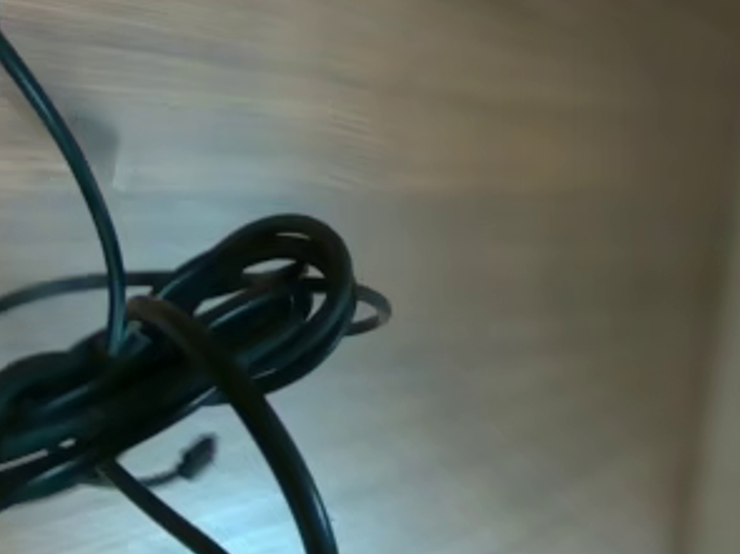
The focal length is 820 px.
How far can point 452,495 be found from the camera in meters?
0.501

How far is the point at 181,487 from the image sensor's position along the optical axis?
1.141 feet

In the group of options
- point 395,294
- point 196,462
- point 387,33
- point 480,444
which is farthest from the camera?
point 480,444

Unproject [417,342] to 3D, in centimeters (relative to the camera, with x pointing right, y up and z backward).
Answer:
(2.5, -3.7, -45.0)

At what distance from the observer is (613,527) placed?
68.0 centimetres

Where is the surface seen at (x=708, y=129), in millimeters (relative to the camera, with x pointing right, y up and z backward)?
(271, 117, -675)

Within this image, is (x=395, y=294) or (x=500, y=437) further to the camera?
(x=500, y=437)

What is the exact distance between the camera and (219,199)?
1.115ft

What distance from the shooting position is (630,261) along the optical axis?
61.8cm

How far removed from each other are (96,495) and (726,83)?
59.6 centimetres

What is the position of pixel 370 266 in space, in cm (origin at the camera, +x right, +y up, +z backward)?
(-0.1, 0.4, -41.3)

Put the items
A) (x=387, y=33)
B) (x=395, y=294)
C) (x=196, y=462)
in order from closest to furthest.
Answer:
(x=196, y=462) < (x=387, y=33) < (x=395, y=294)

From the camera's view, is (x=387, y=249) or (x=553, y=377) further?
(x=553, y=377)

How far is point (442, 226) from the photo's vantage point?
450 mm

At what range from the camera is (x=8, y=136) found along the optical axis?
0.896ft

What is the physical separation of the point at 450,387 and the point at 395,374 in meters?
0.052

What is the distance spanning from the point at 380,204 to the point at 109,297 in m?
0.153

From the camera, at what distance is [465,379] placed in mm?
489

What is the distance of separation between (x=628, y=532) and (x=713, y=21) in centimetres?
42.2

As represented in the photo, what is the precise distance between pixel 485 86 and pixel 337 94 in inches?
4.41

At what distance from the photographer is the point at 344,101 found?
38.3 cm

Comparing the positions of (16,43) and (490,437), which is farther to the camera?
(490,437)

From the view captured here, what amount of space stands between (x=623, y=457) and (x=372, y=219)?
0.378 metres
